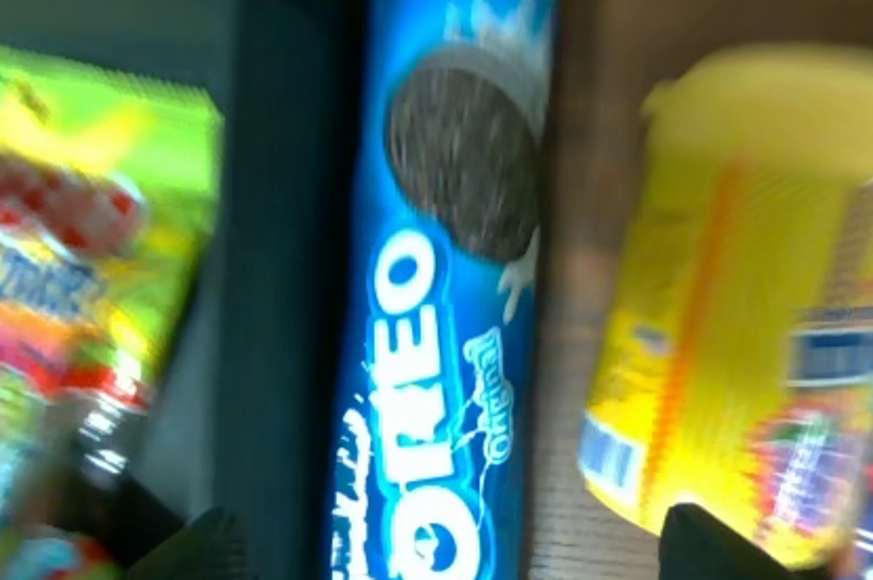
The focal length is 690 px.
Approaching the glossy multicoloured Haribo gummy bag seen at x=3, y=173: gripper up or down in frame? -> up
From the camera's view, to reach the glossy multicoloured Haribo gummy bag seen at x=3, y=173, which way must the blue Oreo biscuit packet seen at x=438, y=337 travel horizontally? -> left
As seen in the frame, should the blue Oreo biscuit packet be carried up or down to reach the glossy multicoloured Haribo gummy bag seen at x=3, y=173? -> up
